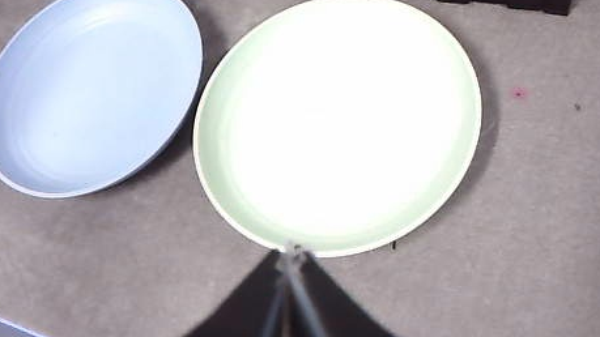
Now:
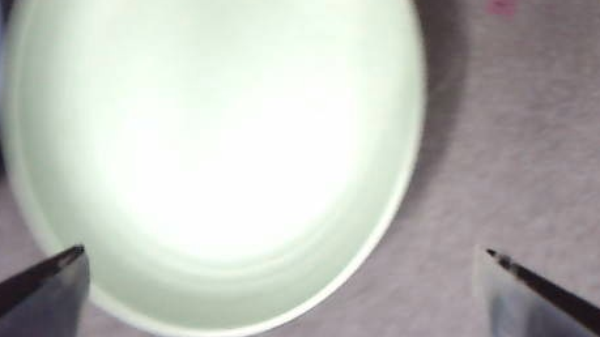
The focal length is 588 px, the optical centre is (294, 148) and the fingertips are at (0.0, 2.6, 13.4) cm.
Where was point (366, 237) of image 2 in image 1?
[429, 206]
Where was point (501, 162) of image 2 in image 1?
[519, 175]
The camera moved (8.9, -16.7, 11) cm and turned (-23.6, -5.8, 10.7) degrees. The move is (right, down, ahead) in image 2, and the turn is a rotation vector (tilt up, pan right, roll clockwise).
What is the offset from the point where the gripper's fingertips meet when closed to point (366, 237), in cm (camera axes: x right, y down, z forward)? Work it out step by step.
Match in image 1: (429, 206)
Lens distortion: small
Corrected for the turn = (429, 206) rotated by (23.6, 5.8, -10.7) degrees = (489, -79)
Disparity in y = -79 - 237 = -316 px
Pixels from centre = -79 - 148 = -227 px
Depth = (focal length × move down - pixels from centre × move ahead) / disparity = (588 × (-16.7) - (-227) × 11) / (-316) = (-9819.6 - (-2497)) / (-316) = -7322.6 / (-316) = 23.2 cm
Right of the camera = (x - centre x) × depth / focal length = (366 - 294) × 23.2 / 588 = 2.8 cm
Down from the camera = (y - centre y) × depth / focal length = (237 - 148) × 23.2 / 588 = 3.5 cm
Offset = (right, down, depth) - fingertips = (2.8, 3.5, 23.2) - (0.0, 2.6, 13.4) = (2.8, 0.9, 9.8) cm
Between the fingers? no
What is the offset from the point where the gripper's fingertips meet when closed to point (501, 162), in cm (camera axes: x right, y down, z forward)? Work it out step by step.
Match in image 1: (519, 175)
Lens distortion: small
Corrected for the turn = (519, 175) rotated by (23.6, 5.8, -10.7) degrees = (591, -138)
Disparity in y = -138 - 162 = -300 px
Pixels from centre = -138 - 148 = -286 px
Depth = (focal length × move down - pixels from centre × move ahead) / disparity = (588 × (-16.7) - (-286) × 11) / (-300) = (-9819.6 - (-3146)) / (-300) = -6673.6 / (-300) = 22.2 cm
Right of the camera = (x - centre x) × depth / focal length = (501 - 294) × 22.2 / 588 = 7.8 cm
Down from the camera = (y - centre y) × depth / focal length = (162 - 148) × 22.2 / 588 = 0.5 cm
Offset = (right, down, depth) - fingertips = (7.8, 0.5, 22.2) - (0.0, 2.6, 13.4) = (7.8, -2.1, 8.8) cm
Between the fingers? no
